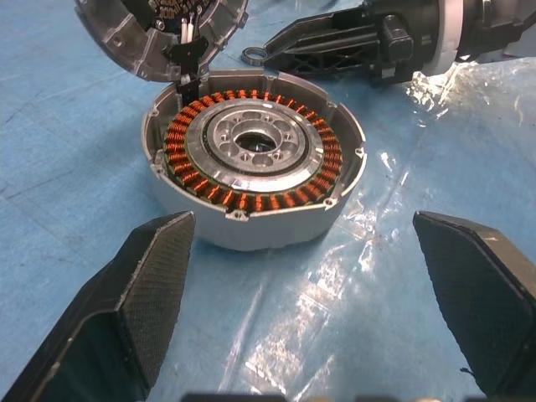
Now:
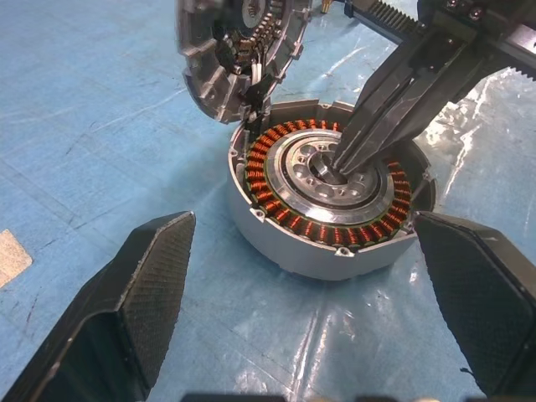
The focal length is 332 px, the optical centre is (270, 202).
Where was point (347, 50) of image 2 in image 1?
hidden
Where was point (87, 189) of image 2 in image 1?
[26, 159]
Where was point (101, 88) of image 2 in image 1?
[53, 57]
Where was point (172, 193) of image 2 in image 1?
[119, 165]
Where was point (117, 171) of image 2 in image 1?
[61, 141]
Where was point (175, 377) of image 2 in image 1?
hidden
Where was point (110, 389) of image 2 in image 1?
on the gripper
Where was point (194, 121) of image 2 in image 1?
[150, 94]
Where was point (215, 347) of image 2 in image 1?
hidden
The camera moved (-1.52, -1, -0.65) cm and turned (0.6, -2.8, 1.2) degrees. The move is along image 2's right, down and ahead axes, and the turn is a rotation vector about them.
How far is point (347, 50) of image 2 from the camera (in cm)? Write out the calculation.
Same point in image 1: hidden, so can't triangulate
Depth ≈ 27.0 cm
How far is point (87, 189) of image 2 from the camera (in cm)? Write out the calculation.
Same point in image 1: (26, 159)
Lens distortion: too large to triangulate
Depth ≈ 16.2 cm
